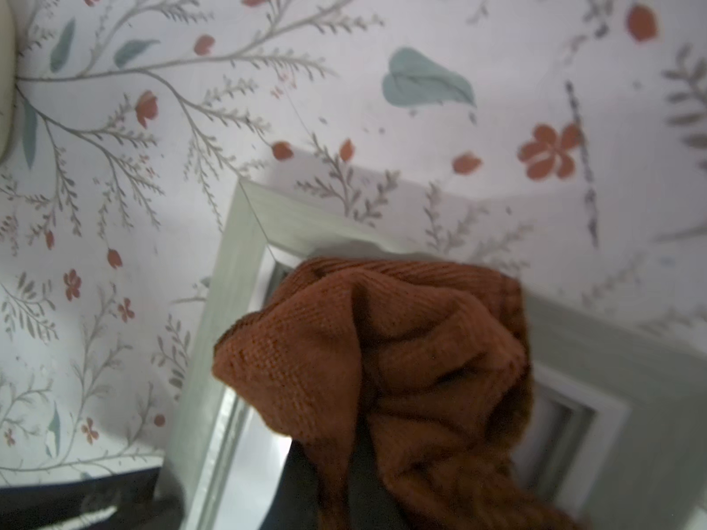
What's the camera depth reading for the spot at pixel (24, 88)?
16.6 centimeters
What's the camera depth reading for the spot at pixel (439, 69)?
10.2 centimeters
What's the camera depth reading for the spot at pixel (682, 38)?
8.6 centimeters
